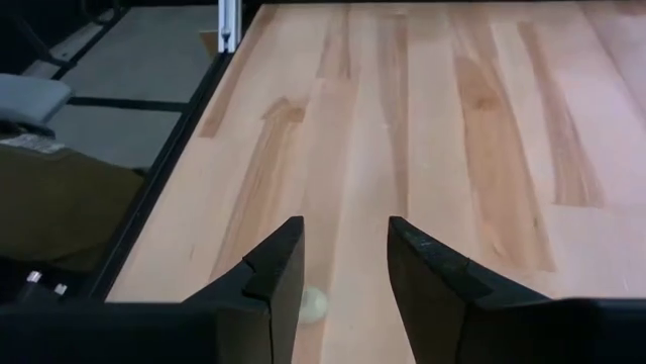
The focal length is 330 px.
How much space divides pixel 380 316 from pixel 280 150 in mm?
149

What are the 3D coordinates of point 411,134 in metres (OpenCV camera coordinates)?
(0.073, -0.037, 0.269)

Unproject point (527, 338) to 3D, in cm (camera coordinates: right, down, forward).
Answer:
(2.9, 2.2, 4.7)

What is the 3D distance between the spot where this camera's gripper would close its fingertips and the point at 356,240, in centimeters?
11.1

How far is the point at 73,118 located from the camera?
5.249 ft

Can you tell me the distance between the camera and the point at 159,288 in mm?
209

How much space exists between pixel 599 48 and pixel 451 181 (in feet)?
0.750

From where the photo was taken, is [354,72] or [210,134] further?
[354,72]

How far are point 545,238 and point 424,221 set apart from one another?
75 millimetres

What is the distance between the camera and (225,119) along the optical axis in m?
0.300

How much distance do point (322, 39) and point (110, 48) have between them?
226.3 cm

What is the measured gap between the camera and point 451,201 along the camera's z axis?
229 mm

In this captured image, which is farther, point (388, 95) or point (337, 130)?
point (388, 95)

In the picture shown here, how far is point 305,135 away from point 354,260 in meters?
0.117

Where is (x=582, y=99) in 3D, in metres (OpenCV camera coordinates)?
(0.221, -0.068, 0.276)

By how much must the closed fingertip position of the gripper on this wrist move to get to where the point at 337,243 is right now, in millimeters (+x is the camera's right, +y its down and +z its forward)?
(0, 23, 109)

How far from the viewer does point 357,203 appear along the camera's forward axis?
235mm

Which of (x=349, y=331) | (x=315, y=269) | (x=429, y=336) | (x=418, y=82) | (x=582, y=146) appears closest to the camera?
(x=429, y=336)

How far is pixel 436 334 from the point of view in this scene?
0.240ft

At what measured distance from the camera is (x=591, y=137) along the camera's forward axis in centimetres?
25.2

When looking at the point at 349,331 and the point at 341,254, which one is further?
the point at 341,254

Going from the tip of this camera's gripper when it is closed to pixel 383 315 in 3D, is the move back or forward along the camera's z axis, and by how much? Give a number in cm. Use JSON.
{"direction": "forward", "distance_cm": 7.9}

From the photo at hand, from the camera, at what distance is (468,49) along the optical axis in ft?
1.091

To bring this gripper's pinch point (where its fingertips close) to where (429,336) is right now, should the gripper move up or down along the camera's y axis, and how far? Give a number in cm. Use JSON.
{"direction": "down", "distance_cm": 1.8}

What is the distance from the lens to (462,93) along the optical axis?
0.964 ft

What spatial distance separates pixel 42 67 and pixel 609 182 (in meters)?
2.676

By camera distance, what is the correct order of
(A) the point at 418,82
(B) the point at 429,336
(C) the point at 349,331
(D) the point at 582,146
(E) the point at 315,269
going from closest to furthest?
(B) the point at 429,336, (C) the point at 349,331, (E) the point at 315,269, (D) the point at 582,146, (A) the point at 418,82
